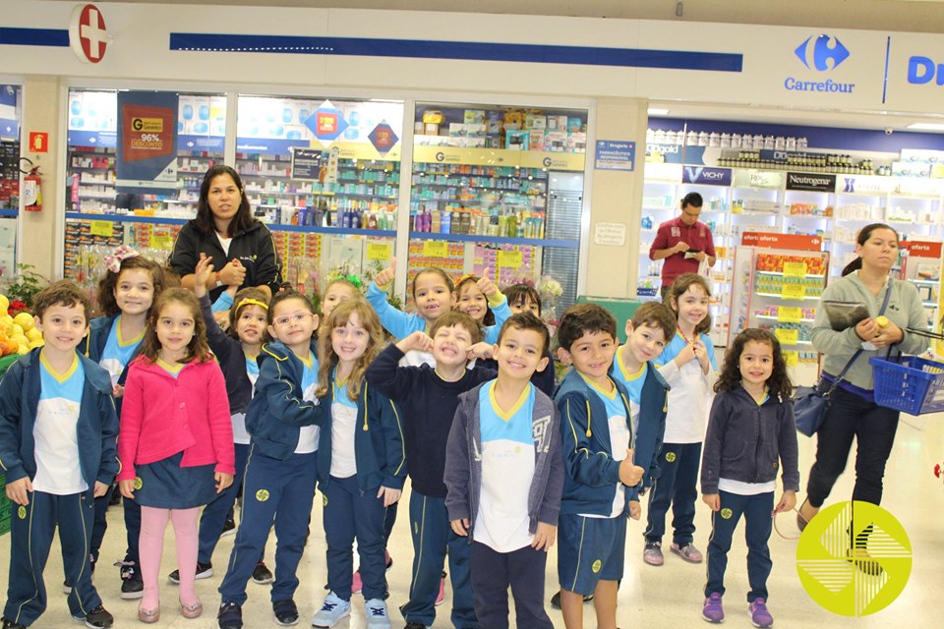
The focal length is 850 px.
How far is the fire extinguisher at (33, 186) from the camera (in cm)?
734.8
